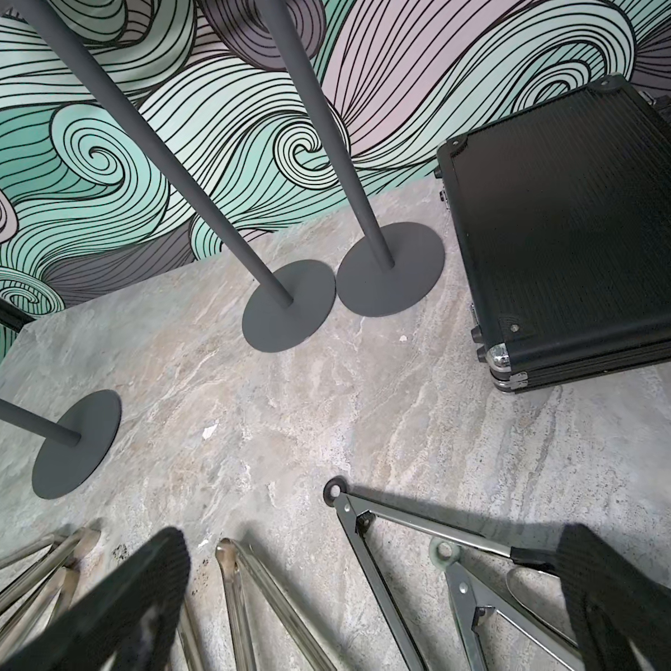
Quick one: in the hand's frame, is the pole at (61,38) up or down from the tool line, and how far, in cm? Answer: You'd move 14.3 centimeters up.
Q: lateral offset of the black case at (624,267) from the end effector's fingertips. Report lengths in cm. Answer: Looks like 20.2 centimeters to the right.
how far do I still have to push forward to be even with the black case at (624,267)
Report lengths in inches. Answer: 8.9 inches in the pointing direction.
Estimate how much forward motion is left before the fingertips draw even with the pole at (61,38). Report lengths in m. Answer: 0.265 meters ahead.
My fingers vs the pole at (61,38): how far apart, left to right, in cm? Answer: Close to 22.0 centimeters to the left.
